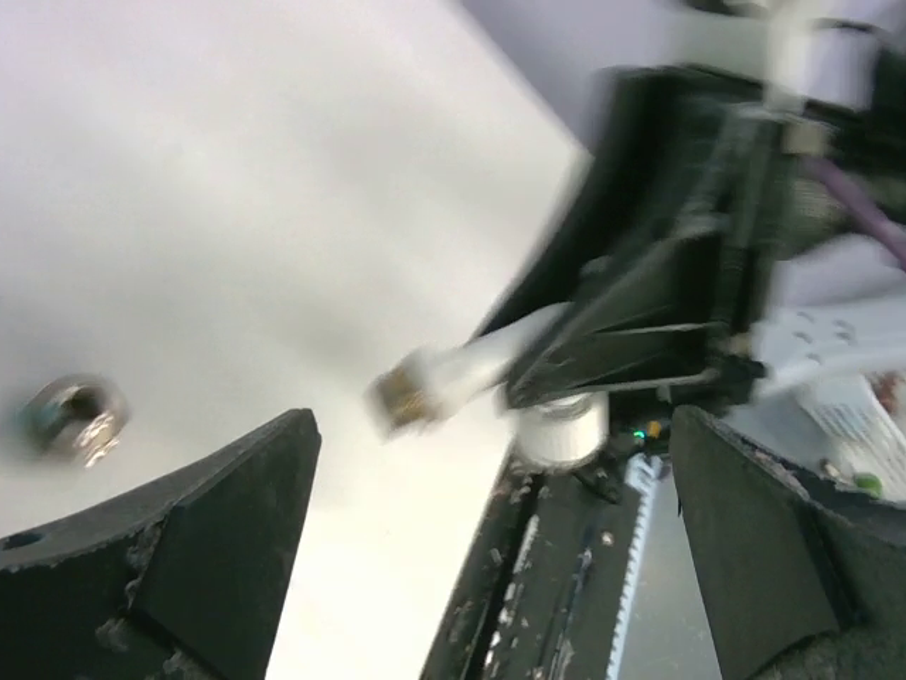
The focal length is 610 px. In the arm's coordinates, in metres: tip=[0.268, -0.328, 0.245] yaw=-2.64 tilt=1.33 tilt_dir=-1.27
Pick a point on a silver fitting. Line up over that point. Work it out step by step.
Silver fitting: pixel (77, 410)
Spot straight below the gripper: (209, 511)
Error right in the picture ≈ -0.073 m
Error up in the picture ≈ 0.034 m
Picture right, in the arm's axes = (cos(yaw), sin(yaw)) = (cos(-2.64), sin(-2.64)) = (-0.877, -0.481)
Picture up, in the arm's axes = (-sin(yaw), cos(yaw)) = (0.481, -0.877)
Move = error right × picture right + error up × picture up = -0.073 × (-0.877, -0.481) + 0.034 × (0.481, -0.877) = (0.080, 0.005) m
New position = tip + move = (0.268, -0.328) + (0.080, 0.005) = (0.348, -0.323) m
Distance to move = √(0.080² + 0.005²) = 0.080 m
Lined up already (within 0.02 m)? 0.080 ≥ 0.02, so no
